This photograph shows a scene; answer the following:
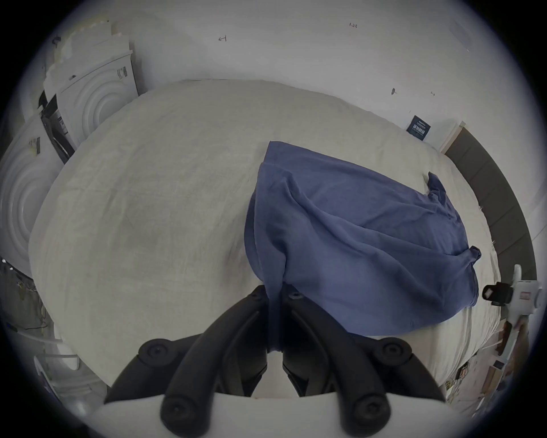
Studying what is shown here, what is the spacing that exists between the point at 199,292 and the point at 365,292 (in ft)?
0.673

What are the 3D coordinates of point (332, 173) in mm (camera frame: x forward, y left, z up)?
(268, -104, 82)

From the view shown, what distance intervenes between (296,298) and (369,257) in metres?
0.163

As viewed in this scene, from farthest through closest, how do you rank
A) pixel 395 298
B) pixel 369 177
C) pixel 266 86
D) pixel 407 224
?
pixel 266 86, pixel 369 177, pixel 407 224, pixel 395 298

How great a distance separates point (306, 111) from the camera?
43.6 cm

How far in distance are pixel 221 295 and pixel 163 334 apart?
9.2 cm

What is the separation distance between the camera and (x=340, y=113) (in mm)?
490

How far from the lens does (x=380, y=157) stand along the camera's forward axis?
0.356 meters

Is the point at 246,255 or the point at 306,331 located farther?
the point at 246,255

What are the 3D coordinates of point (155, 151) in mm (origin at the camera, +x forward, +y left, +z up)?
(267, 252, 145)

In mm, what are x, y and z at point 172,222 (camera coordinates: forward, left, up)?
(199, 142, -4)

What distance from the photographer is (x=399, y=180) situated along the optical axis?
31.8 cm

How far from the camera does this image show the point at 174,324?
0.452 feet

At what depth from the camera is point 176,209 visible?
0.688ft

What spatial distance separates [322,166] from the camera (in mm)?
271

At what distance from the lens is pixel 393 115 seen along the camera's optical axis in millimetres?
685

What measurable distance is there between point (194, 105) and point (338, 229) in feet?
1.780

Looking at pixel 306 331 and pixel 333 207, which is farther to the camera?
pixel 333 207

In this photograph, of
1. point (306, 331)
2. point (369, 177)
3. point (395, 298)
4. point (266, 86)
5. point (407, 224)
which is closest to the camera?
point (306, 331)

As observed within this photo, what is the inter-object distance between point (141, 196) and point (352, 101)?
41.30 inches

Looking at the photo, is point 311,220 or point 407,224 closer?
point 311,220

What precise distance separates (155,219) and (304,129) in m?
0.375

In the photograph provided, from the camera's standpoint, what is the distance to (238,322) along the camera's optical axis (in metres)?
0.067
